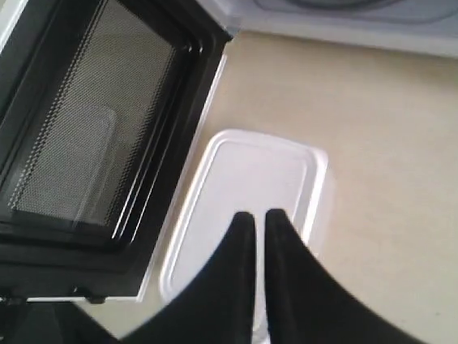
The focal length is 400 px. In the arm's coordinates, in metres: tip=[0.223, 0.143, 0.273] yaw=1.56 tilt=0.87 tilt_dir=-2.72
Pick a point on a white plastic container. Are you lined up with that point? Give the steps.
White plastic container: at (253, 173)
Going straight down, the gripper lands at: (392, 285)
Error right in the picture ≈ -0.110 m
Error up in the picture ≈ 0.099 m
Picture right, in the arm's axes = (cos(yaw), sin(yaw)) = (cos(1.56), sin(1.56)) = (0.011, 1.000)
Picture up, in the arm's axes = (-sin(yaw), cos(yaw)) = (-1.000, 0.011)
Move = error right * picture right + error up * picture up = -0.110 * (0.011, 1.000) + 0.099 * (-1.000, 0.011) = (-0.100, -0.109) m
New position = tip + move = (0.223, 0.143) + (-0.100, -0.109) = (0.123, 0.034) m
Length of the move = sqrt((-0.100)^2 + (-0.109)^2) = 0.148 m
Lined up (within 0.02 m)? 0.148 >= 0.02, so no
